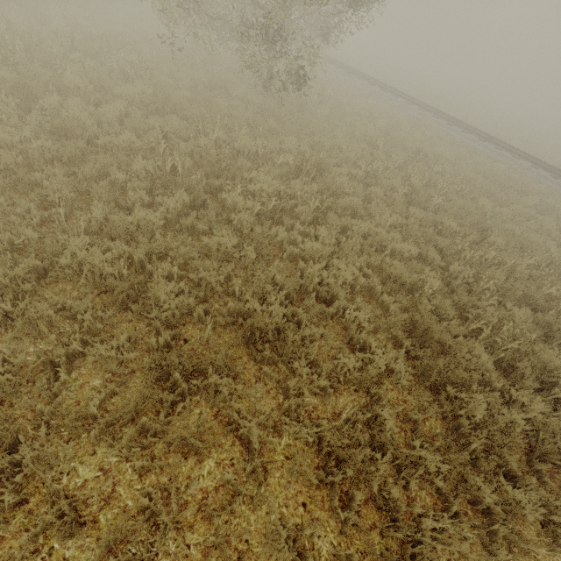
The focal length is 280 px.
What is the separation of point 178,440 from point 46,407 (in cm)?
158

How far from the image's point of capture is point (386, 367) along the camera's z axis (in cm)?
446

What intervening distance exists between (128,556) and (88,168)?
5885 millimetres

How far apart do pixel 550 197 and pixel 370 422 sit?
55.1 feet

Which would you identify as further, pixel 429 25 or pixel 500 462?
pixel 429 25

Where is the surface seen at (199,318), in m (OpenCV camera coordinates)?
(-1.22, 0.57, 4.23)

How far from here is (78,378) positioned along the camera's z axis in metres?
3.38

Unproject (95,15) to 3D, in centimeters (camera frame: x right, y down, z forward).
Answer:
(-883, -1269, 1342)

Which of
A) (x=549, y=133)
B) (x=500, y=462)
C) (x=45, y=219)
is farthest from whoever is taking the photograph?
(x=549, y=133)

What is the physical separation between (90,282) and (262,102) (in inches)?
398

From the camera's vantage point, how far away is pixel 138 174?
600 cm

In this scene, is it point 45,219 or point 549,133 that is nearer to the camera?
point 45,219

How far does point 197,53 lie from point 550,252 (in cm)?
1638

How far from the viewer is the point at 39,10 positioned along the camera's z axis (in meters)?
11.4

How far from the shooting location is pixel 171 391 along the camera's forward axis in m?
3.52

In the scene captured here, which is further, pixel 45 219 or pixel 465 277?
pixel 465 277

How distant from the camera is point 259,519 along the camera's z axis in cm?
294

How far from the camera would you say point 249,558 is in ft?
8.95

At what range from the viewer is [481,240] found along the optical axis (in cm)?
775

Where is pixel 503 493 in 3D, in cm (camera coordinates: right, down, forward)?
(281, 269, 354)

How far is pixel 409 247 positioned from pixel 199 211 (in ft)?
16.3

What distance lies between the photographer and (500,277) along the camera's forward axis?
6801 millimetres

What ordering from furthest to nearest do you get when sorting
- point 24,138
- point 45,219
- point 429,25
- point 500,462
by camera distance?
1. point 429,25
2. point 24,138
3. point 45,219
4. point 500,462
